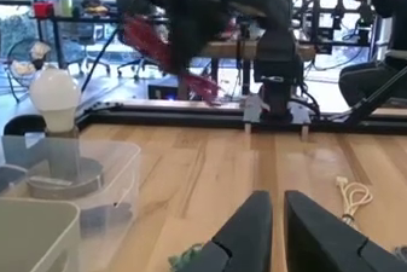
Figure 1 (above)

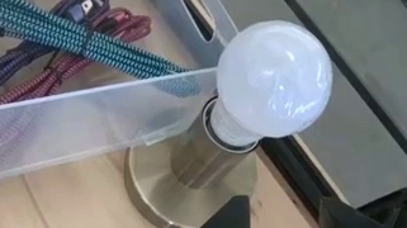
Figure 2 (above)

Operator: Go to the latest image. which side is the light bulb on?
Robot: Right
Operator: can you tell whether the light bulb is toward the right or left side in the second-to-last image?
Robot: Left
